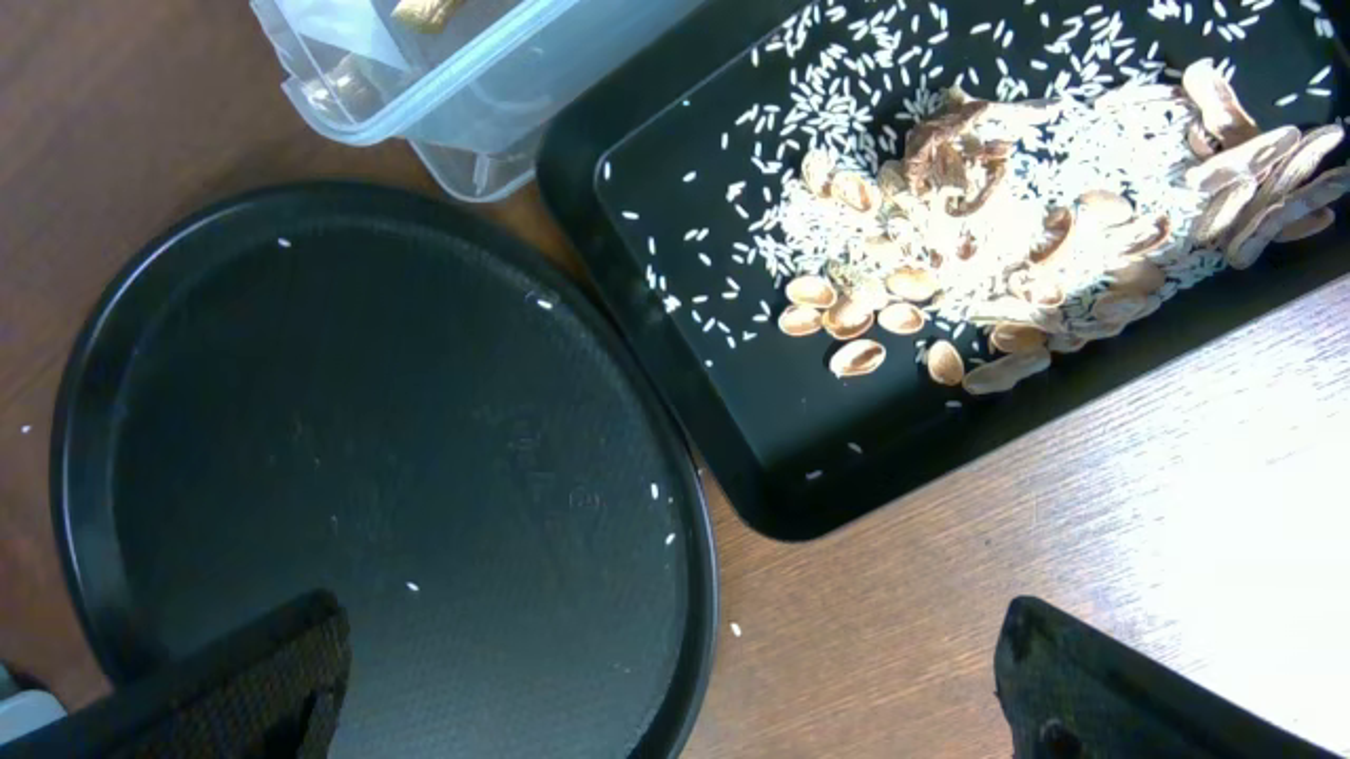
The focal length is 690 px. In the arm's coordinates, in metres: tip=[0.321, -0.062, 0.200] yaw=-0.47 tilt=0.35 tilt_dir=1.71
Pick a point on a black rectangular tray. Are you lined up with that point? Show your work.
Black rectangular tray: at (781, 422)
Spot straight below the gripper: (770, 395)
Gap right in the image ≈ 0.005 m
Gap up in the image ≈ -0.012 m
Image right, in the arm's axes = (cos(yaw), sin(yaw)) = (cos(-0.47), sin(-0.47)) = (0.892, -0.453)
Image up, in the arm's axes = (-sin(yaw), cos(yaw)) = (0.453, 0.892)
Move = gap right × image right + gap up × image up = 0.005 × (0.892, -0.453) + (-0.012) × (0.453, 0.892) = (-0.001, -0.013) m
Target = tip + move = (0.321, -0.062) + (-0.001, -0.013) = (0.320, -0.075) m
Distance to move = √((-0.001)² + (-0.013)²) = 0.013 m
Lined up (within 0.02 m)? 0.013 < 0.02, so yes
